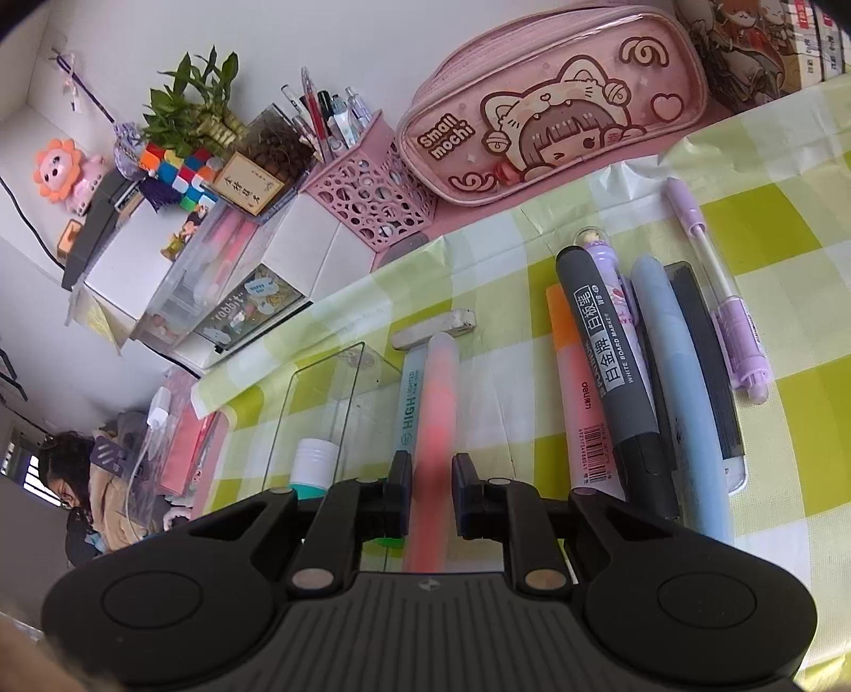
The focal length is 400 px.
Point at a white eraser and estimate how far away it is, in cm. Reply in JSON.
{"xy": [434, 329], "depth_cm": 21.8}
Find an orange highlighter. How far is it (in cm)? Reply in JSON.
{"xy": [572, 367], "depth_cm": 15.9}
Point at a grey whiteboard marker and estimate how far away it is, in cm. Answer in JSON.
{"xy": [612, 362], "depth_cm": 13.2}
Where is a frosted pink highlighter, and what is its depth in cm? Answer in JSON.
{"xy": [435, 405], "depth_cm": 15.5}
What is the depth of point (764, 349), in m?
0.117
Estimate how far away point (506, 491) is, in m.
0.094
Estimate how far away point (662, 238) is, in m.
0.172
